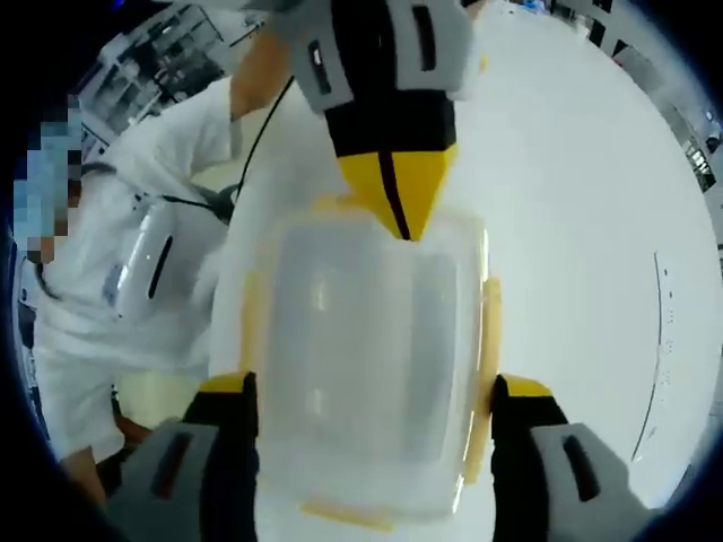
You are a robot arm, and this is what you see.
If I'm looking through this camera, how far away is the point at [555, 320]? Measure in millimeters.
Answer:
170 mm
how far the point at [555, 320] from the point at [216, 298]
Measure in millimeters.
Answer:
359 mm
Range to the point at [531, 157]? Measure in millimeters.
Answer:
210 mm
depth from camera for the point at [331, 304]
Measure in millimeters.
Answer:
210 mm
What's the range from the camera to the point at [418, 282]? Measure in millimeters.
Answer:
201 mm
Guess how far the point at [414, 416] is from the lens. Measure in millimeters.
Answer:
175 mm
Roughly how far is the point at [414, 416] from the point at [331, 304] in the actual scene? Measure in millimeters.
Answer:
123 mm
